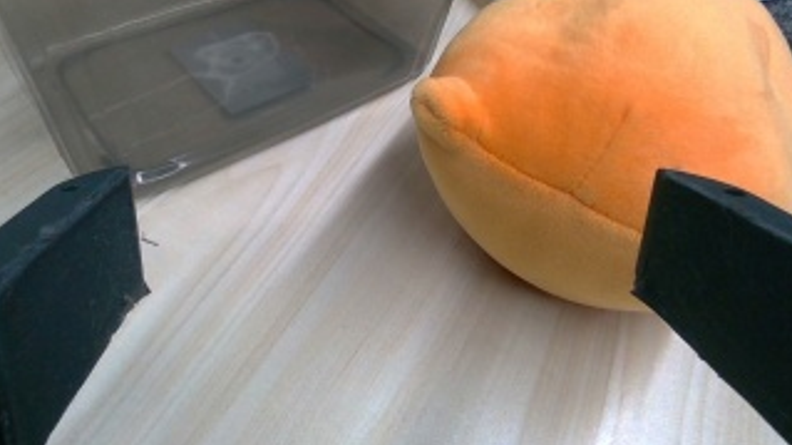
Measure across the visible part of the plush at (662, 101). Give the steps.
Real span ≈ 12.1 cm
Edge pixels: (457, 221), (781, 33)
Span in the image = √((781 − 457)² + (221 − 33)²) = 375 px
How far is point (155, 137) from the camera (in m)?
0.207
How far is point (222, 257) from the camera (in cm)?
20.6
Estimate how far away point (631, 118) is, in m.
0.143
